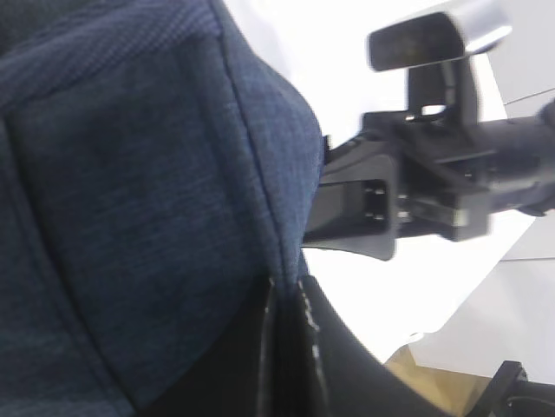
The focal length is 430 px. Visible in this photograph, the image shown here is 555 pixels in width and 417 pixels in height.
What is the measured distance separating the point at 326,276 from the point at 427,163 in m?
0.253

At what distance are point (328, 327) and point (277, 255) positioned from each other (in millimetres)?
25

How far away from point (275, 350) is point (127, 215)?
0.047 meters

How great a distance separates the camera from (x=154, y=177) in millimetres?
102

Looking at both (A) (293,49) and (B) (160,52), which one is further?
(A) (293,49)

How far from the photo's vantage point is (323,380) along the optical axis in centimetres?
7.0

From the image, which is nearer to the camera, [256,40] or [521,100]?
[256,40]

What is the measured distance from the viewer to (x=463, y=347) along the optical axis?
137.0 cm

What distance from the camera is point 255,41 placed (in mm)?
430

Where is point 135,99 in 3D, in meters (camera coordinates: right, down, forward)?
(-0.033, -0.022, 0.100)

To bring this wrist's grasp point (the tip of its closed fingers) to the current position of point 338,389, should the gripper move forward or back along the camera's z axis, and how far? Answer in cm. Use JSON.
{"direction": "back", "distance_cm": 5.3}

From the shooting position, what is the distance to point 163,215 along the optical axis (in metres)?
0.104

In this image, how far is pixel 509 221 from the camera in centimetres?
66.2

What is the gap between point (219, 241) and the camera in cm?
10.8

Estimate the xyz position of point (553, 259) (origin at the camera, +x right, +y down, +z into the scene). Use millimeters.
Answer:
(664, 157, 1036)

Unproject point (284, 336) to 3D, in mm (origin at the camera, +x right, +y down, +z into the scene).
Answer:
(2, 33, 100)

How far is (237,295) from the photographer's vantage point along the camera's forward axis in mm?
112

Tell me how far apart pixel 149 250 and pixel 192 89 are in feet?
0.131

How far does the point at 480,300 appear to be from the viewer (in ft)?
4.081

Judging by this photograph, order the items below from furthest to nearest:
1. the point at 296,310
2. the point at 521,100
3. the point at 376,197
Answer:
the point at 521,100 → the point at 376,197 → the point at 296,310

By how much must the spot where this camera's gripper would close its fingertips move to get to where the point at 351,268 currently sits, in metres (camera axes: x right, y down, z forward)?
(0.078, 0.047, 0.349)

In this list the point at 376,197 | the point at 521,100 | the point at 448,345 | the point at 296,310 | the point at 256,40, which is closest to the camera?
the point at 296,310

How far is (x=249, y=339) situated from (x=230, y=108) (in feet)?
0.169

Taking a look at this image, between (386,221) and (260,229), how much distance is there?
0.406 feet

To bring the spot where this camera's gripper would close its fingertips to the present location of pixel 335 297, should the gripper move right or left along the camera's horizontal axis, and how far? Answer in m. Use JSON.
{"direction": "right", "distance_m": 0.058}

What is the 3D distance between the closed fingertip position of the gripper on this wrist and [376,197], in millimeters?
109

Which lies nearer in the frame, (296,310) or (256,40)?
(296,310)
